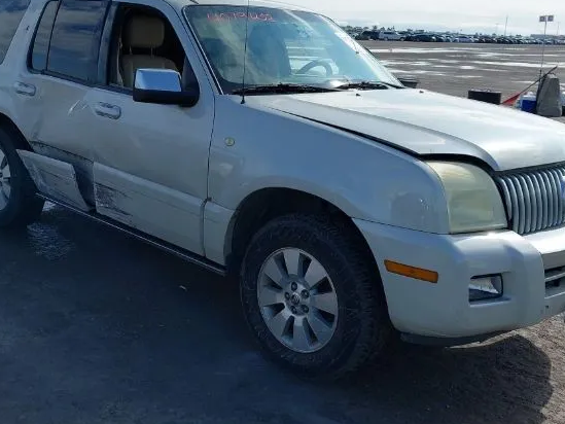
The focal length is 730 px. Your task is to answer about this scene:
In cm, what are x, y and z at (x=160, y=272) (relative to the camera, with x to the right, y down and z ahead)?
(-87, 43, 516)

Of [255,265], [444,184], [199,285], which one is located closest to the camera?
[444,184]

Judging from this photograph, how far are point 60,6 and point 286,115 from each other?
253 cm

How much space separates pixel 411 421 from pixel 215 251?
141 centimetres

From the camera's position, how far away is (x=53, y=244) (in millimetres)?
5640

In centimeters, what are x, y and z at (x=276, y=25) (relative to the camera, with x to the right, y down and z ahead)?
(-4, -123, 476)

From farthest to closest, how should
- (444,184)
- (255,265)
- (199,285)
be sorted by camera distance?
1. (199,285)
2. (255,265)
3. (444,184)

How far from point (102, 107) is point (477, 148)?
2.47 metres

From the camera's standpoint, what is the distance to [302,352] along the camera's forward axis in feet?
12.2

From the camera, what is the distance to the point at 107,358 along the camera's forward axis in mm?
3824

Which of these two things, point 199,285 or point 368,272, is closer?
point 368,272

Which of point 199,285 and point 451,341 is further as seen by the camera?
point 199,285

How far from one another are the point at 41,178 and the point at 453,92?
15679mm

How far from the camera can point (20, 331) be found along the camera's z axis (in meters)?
4.08

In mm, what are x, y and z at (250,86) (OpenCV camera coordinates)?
(-183, -714, 4133)

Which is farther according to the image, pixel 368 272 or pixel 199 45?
pixel 199 45

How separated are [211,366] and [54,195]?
2244 millimetres

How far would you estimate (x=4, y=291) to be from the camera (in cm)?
464

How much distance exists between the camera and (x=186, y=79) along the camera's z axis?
13.8 feet

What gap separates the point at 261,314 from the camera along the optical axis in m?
3.88

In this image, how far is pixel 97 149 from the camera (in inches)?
188

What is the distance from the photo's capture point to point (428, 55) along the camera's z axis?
160 feet

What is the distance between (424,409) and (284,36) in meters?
2.49
